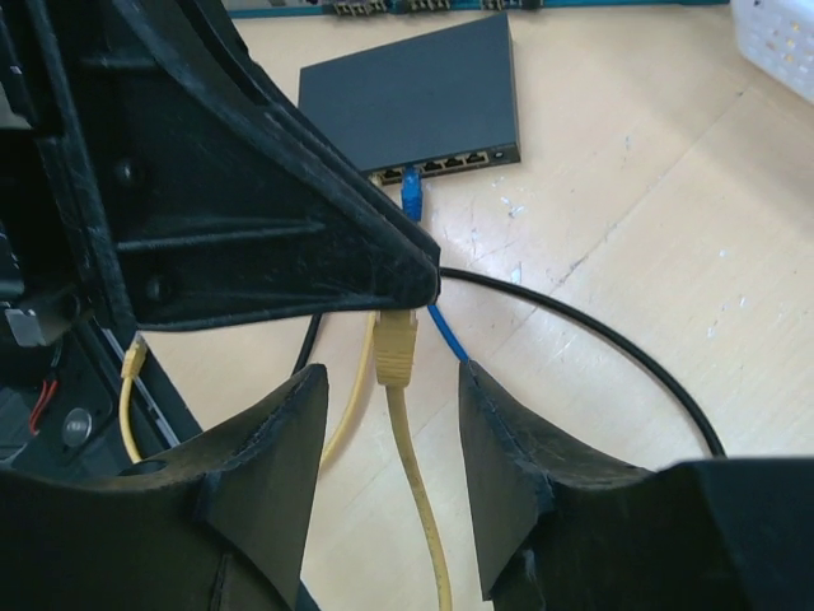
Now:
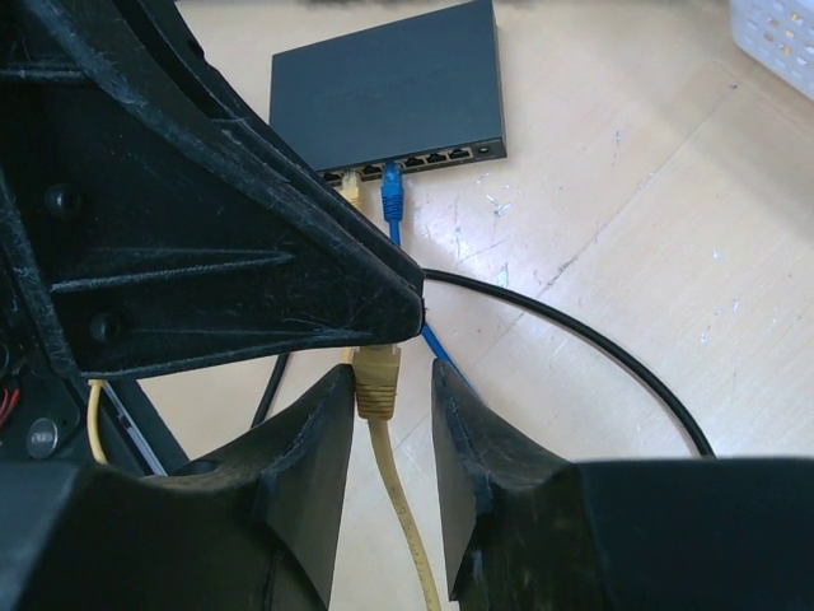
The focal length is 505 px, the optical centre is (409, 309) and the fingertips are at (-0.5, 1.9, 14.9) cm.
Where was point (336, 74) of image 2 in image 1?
[359, 85]
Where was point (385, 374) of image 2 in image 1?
[402, 341]
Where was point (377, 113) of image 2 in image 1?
[397, 121]
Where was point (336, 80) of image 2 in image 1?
[359, 91]
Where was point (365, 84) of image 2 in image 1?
[387, 94]
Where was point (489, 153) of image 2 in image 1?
[503, 158]
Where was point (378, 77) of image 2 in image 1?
[399, 87]
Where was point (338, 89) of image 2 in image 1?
[362, 99]
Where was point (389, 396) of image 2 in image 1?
[406, 363]
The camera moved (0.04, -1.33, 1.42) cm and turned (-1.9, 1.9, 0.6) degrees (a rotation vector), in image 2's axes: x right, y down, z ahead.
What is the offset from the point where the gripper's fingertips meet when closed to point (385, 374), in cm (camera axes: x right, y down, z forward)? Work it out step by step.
In image 1: (402, 341)
Lens distortion: small
With the camera's turn undone = (402, 341) rotated by (1.9, -1.9, -0.6) degrees = (386, 324)
Shift in y = 324 - 374 = -50 px
Pixels from centre = 324 - 309 = 15 px
Depth = (focal length · move down - pixels from centre · move ahead) / shift = (505 · (-1.33) - 15 · 1.42) / (-50) = (-671.65 - 21.3) / (-50) = -692.95 / (-50) = 13.9 cm
Right of the camera = (x - centre x) · depth / focal length = (385 - 409) · 13.9 / 505 = -0.7 cm
Down from the camera = (y - centre y) · depth / focal length = (374 - 309) · 13.9 / 505 = 1.8 cm
From the fingertips = (right, down, depth) - fingertips = (-0.7, 1.8, 13.9) - (-0.5, 1.9, 14.9) = (-0.2, -0.1, -1.0) cm
Between the fingers? yes
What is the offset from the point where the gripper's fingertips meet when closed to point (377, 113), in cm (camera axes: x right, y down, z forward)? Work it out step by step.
In image 1: (397, 121)
Lens distortion: small, but the point shifts too little to triangulate reliably
Depth ≈ 31.8 cm
Right of the camera = (x - centre x) · depth / focal length = (377 - 409) · 31.8 / 505 = -2.0 cm
Down from the camera = (y - centre y) · depth / focal length = (113 - 309) · 31.8 / 505 = -12.3 cm
From the fingertips = (right, down, depth) - fingertips = (-2.0, -12.3, 31.8) - (-0.5, 1.9, 14.9) = (-1.5, -14.2, 16.9) cm
Between the fingers? no
